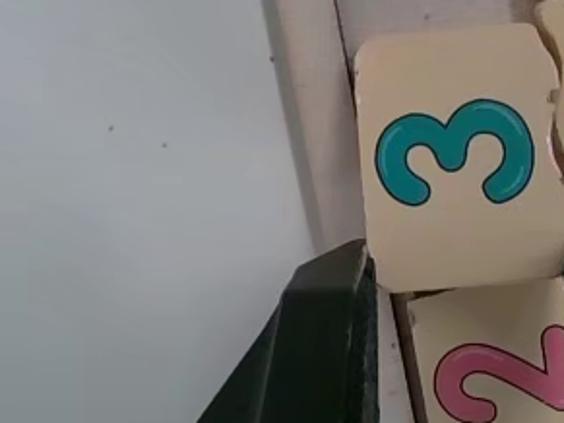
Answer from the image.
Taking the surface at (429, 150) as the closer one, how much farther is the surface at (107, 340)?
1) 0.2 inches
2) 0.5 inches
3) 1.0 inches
3)

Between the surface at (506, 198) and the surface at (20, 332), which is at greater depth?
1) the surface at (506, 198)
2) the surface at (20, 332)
2)

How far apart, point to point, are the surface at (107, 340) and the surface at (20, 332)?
0.5 inches

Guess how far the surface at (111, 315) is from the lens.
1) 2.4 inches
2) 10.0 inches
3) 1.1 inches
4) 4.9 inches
4)

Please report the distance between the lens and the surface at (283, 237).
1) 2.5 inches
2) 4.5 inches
2)

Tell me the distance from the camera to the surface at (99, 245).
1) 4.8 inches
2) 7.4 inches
1)

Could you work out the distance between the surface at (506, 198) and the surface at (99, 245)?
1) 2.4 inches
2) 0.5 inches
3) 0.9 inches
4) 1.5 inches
1)

